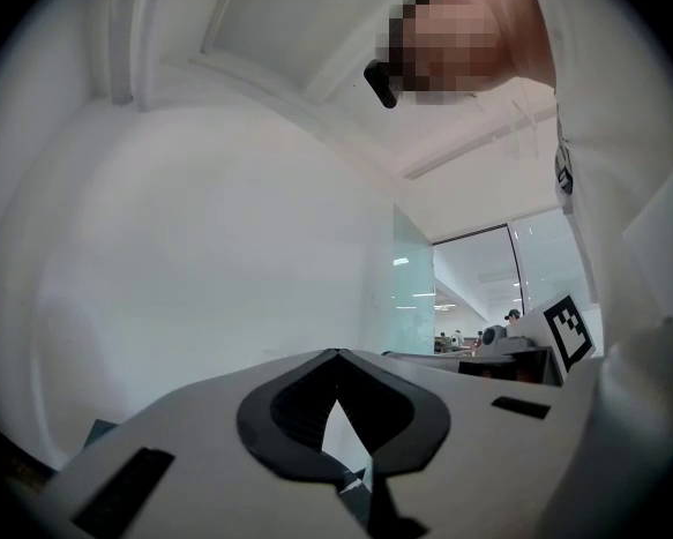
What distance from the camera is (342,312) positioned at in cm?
101.1

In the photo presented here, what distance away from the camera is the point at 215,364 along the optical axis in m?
0.586

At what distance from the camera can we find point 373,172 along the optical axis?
5.488 feet

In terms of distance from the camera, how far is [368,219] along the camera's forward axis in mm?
1314

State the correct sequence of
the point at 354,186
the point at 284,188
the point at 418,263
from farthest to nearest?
the point at 418,263, the point at 354,186, the point at 284,188

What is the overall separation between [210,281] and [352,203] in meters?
1.041

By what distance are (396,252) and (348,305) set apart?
27.69 inches

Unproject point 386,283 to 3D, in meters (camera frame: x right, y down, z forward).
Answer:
(0.375, 0.107, 1.289)

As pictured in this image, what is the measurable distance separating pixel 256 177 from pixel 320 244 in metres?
0.526

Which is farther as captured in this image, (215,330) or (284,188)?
(284,188)

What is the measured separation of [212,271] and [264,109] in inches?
48.25

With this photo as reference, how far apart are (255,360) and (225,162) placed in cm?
100.6

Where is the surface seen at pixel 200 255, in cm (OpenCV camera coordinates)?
(-57.9, -5.4, 62.8)

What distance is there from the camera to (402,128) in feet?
4.833

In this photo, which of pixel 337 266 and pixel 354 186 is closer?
pixel 337 266

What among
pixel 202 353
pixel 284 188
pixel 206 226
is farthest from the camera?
pixel 284 188

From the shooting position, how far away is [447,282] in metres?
2.146

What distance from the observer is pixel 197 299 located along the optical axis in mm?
597

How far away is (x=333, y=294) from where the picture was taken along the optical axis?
3.260 ft

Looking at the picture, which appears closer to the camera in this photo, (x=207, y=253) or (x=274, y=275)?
(x=207, y=253)

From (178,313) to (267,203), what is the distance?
2.180 feet

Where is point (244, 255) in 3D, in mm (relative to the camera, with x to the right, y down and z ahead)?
(-425, -61, 745)

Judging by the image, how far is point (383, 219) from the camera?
4.711 ft
